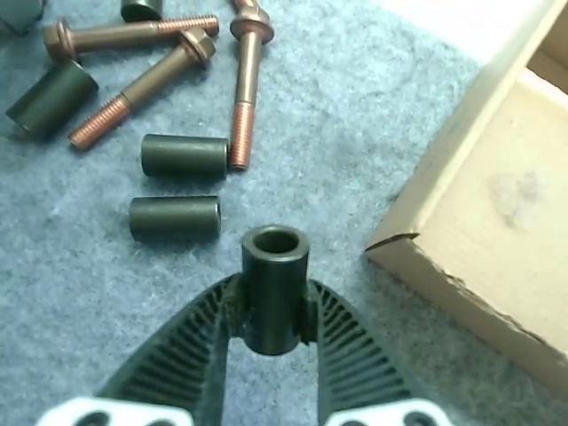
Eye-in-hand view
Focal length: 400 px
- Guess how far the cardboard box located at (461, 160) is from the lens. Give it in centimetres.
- 13.8 cm
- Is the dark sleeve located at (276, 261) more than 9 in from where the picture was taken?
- no
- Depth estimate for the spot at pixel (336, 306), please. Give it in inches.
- 4.4 in
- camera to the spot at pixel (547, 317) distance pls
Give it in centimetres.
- 18.3 cm
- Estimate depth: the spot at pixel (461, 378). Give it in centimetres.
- 17.3 cm
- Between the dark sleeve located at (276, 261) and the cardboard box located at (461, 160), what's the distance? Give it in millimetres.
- 76 mm
